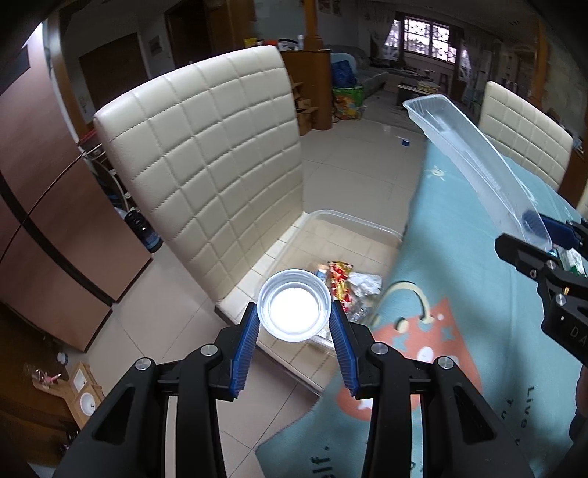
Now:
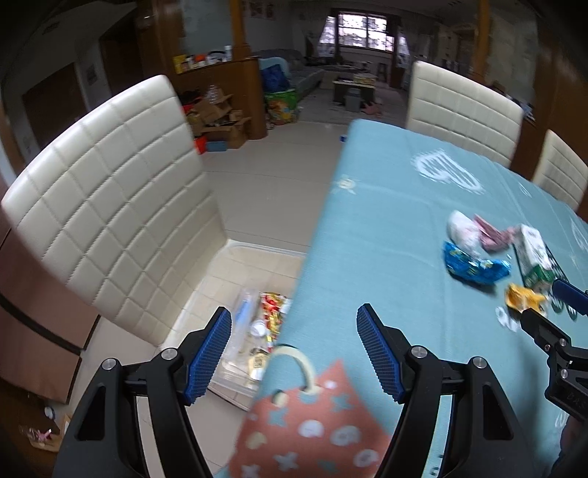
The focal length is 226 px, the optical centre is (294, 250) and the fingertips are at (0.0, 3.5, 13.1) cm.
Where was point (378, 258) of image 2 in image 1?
[465, 230]
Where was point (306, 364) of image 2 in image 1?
[423, 297]
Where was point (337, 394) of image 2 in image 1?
[445, 326]
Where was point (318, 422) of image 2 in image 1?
[431, 349]
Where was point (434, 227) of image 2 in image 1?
[504, 216]
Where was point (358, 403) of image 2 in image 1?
[459, 336]
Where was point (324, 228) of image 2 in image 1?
[424, 200]
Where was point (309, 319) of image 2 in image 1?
[420, 264]
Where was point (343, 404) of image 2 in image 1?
[449, 335]
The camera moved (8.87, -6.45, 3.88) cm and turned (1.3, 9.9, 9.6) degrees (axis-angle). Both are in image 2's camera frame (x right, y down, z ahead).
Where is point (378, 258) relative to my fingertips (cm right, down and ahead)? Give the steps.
In image 1: (465, 230)
Lens distortion: too large to triangulate
Estimated depth ≈ 23.9 cm
Right of the camera ≈ 9.3 cm
Down from the camera ≈ 0.9 cm
From the fingertips = (right, down, depth) − fingertips = (9.3, 0.9, 23.9) − (0.0, 3.5, 13.1) = (9.3, -2.6, 10.8) cm
Would the fingertips close on that exact spot? no
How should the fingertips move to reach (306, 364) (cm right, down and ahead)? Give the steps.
In image 1: (423, 297)
Lens distortion: too large to triangulate
Estimated depth ≈ 17.5 cm
Right of the camera ≈ 1.0 cm
Down from the camera ≈ 9.7 cm
From the fingertips = (right, down, depth) − fingertips = (1.0, 9.7, 17.5) − (0.0, 3.5, 13.1) = (1.0, 6.2, 4.4) cm
Would the fingertips close on that exact spot? no
